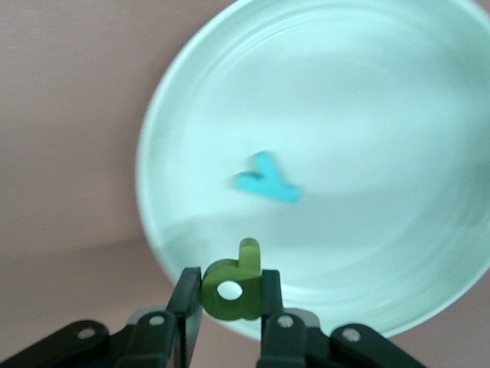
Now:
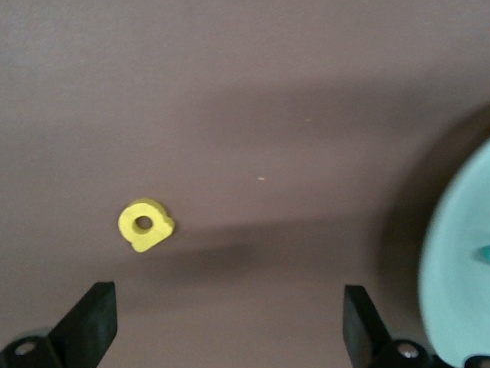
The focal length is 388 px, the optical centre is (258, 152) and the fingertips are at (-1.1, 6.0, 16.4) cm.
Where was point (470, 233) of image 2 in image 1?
[220, 160]
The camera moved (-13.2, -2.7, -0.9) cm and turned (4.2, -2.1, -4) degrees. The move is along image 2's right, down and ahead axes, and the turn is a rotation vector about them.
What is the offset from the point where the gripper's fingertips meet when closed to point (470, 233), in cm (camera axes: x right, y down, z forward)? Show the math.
Same point in image 1: (220, 160)
Lens distortion: small
With the camera's turn undone = (220, 160) rotated by (-4.2, 2.1, 4) degrees = (233, 186)
Parallax in x = 233 - 470 = -237 px
Pixels from centre = 233 - 258 = -25 px
Depth = (focal length * move right - pixels from centre * move ahead) / parallax = (388 * (-13.2) - (-25) * (-0.9)) / (-237) = (-5121.6 - 22.5) / (-237) = -5144.1 / (-237) = 21.7 cm
Right of the camera: about 12.0 cm
Down from the camera: about 4.6 cm
Offset = (right, down, depth) - fingertips = (12.0, 4.6, 21.7) - (-1.1, 6.0, 16.4) = (13.1, -1.4, 5.3) cm
Between the fingers? no
